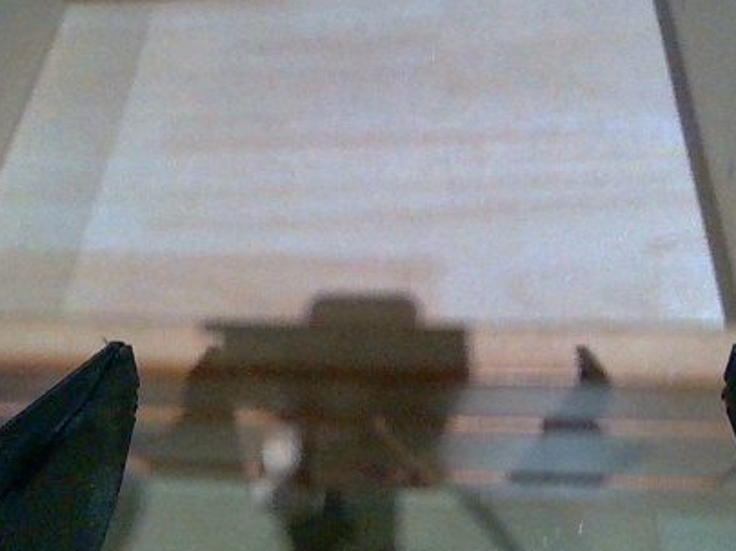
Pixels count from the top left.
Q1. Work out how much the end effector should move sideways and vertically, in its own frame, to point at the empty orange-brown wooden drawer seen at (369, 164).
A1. Left: 8 mm / down: 85 mm.

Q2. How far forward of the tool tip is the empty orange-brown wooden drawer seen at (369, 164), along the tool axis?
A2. 233 mm.

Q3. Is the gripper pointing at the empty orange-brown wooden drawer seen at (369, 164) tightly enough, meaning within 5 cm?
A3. Nope.

